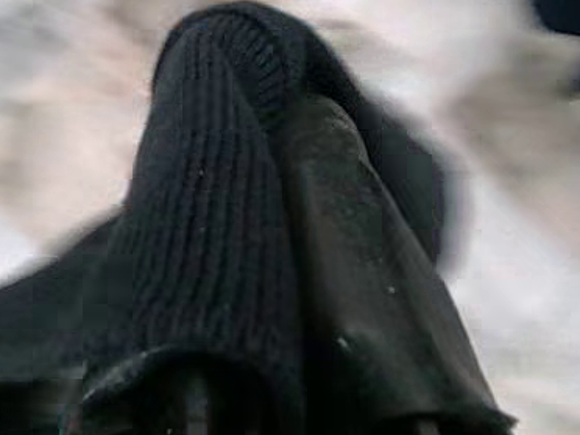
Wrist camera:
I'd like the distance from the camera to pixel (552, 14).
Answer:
The camera is 88.7 centimeters from pixel (552, 14).
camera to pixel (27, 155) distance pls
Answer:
Depth: 95.3 centimeters.
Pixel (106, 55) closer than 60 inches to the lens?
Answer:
Yes.
